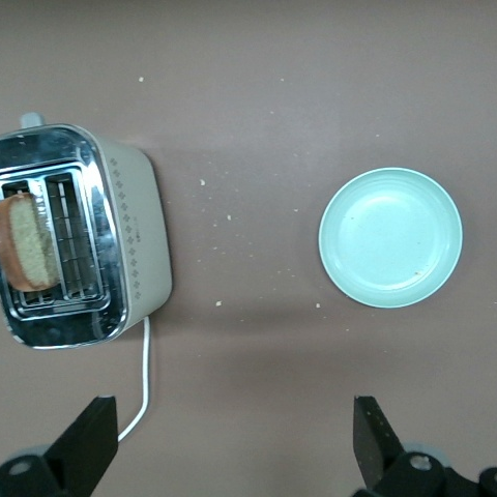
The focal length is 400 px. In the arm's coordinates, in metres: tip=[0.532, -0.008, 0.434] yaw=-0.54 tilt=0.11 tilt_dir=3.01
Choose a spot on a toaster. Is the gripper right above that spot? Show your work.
Toaster: pixel (91, 185)
Going straight down, the gripper lands at: (285, 255)
Gap right in the image ≈ -0.199 m
Gap up in the image ≈ 0.102 m
Image right, in the arm's axes = (cos(yaw), sin(yaw)) = (cos(-0.54), sin(-0.54)) = (0.858, -0.514)
Image up, in the arm's axes = (-sin(yaw), cos(yaw)) = (0.514, 0.858)
Move = gap right × image right + gap up × image up = -0.199 × (0.858, -0.514) + 0.102 × (0.514, 0.858) = (-0.118, 0.190) m
New position = tip + move = (0.532, -0.008) + (-0.118, 0.190) = (0.414, 0.182) m
Length of the move = √((-0.118)² + 0.190²) = 0.224 m
Lined up (within 0.02 m)? 0.224 ≥ 0.02, so no
